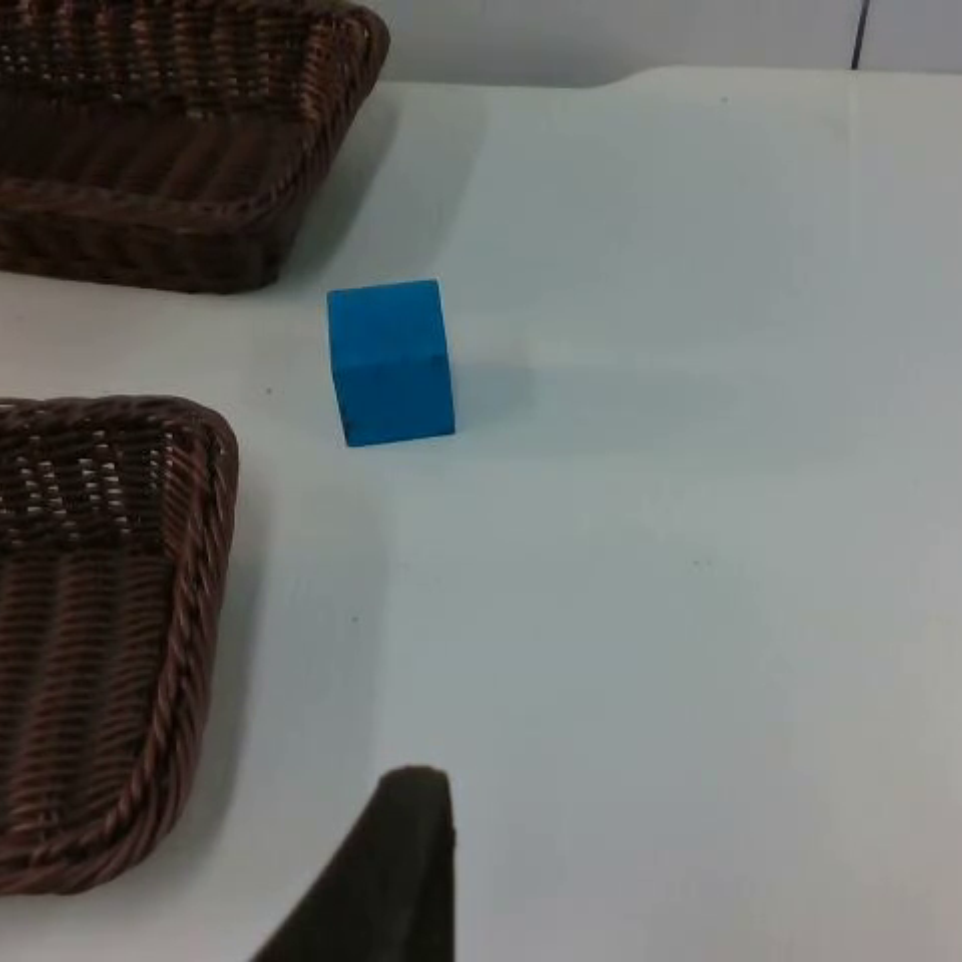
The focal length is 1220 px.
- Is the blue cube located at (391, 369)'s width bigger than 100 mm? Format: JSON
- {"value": false}
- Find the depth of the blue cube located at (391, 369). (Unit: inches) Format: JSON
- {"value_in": 19.8}
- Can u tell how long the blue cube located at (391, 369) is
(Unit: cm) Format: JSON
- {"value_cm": 6.6}
